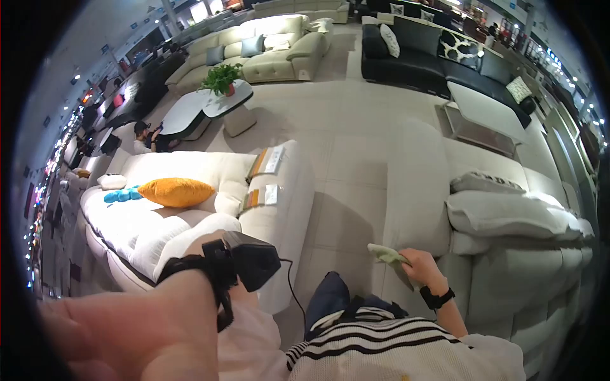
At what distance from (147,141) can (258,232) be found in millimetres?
2587

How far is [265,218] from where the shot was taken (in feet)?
3.17

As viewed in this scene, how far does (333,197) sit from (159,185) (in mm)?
1241

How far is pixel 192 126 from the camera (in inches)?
72.91

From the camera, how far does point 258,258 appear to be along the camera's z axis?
0.12 meters

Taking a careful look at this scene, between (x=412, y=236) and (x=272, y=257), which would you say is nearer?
(x=272, y=257)

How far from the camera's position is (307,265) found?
140.3 cm

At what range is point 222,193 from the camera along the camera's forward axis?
1.20 metres

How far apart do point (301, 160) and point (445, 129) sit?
179.5cm

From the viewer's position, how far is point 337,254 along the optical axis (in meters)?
1.39

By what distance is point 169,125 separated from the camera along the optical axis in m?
1.79

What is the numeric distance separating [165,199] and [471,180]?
1.73 m

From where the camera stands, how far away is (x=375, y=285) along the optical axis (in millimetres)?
1313

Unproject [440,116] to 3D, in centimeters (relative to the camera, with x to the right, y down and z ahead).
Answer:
(147.8, -95.2, 184.8)

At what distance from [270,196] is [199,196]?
49.8 centimetres

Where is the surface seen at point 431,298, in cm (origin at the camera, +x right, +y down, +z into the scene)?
(28.8, 25.8, 37.9)

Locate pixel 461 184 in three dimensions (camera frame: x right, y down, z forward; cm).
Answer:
(85.5, -7.0, 92.2)

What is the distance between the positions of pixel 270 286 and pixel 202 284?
2.965 feet

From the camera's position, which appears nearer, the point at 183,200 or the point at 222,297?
the point at 222,297

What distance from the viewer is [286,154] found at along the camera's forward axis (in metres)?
1.12
